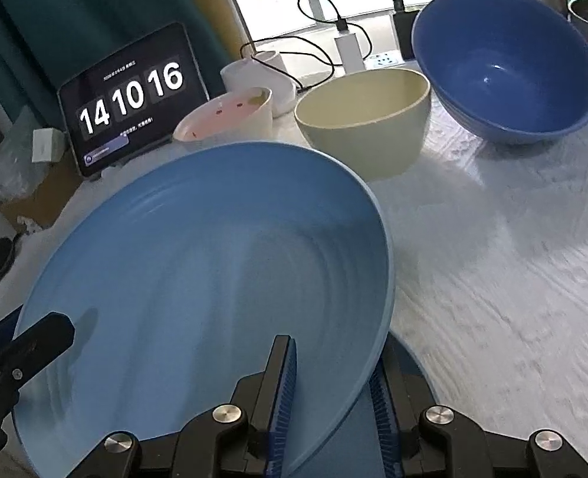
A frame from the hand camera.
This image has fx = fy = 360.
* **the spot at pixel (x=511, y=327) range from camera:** 171 millimetres
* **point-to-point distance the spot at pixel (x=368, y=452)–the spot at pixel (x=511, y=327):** 104 millimetres
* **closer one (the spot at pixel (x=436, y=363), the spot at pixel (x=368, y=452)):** The spot at pixel (x=368, y=452)
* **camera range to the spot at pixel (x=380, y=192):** 290 millimetres
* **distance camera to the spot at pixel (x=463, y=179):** 267 millimetres
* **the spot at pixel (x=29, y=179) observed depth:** 452 millimetres
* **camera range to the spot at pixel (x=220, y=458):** 67 millimetres
